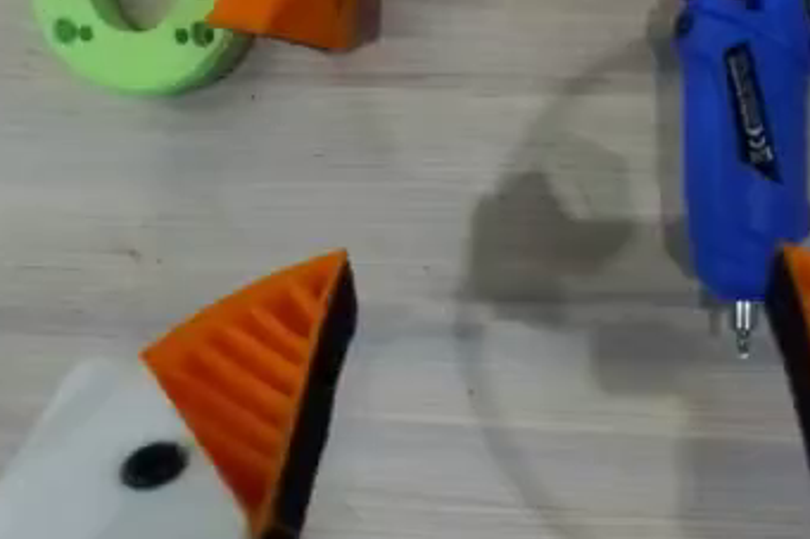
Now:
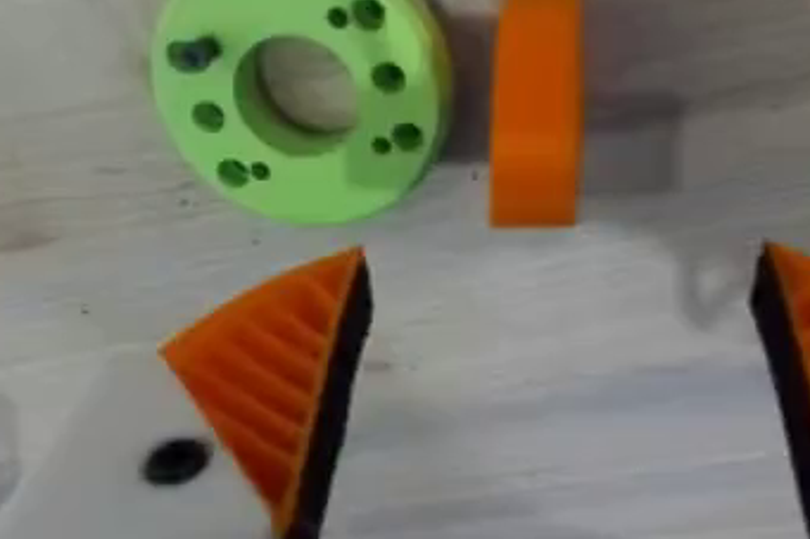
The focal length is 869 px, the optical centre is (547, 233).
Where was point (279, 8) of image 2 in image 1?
out of view
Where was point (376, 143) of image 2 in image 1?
[178, 33]
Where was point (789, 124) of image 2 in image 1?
[490, 111]
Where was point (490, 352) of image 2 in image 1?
[224, 258]
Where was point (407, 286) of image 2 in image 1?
[174, 180]
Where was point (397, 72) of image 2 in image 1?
out of view
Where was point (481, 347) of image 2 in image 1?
[218, 251]
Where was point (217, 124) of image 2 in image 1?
out of view
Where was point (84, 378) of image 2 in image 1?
out of view
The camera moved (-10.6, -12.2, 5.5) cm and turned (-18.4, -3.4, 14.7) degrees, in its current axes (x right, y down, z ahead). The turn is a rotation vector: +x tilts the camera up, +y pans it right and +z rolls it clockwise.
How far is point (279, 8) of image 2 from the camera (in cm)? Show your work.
Match in image 1: out of view, so can't triangulate
Depth by eye ≈ 24.5 cm
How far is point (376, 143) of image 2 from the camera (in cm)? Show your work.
Match in image 1: (178, 33)
Lens distortion: small
Corrected for the turn = (178, 33) rotated by (18.4, 3.4, -14.7) degrees = (119, -172)
Shift in y = -172 - 143 = -315 px
Pixels from centre = -172 - 233 = -405 px
Depth = (focal length · move down - pixels from centre · move ahead) / shift = (869 · (-12.2) - (-405) · 5.5) / (-315) = (-10601.8 - (-2227.5)) / (-315) = -8374.3 / (-315) = 26.6 cm
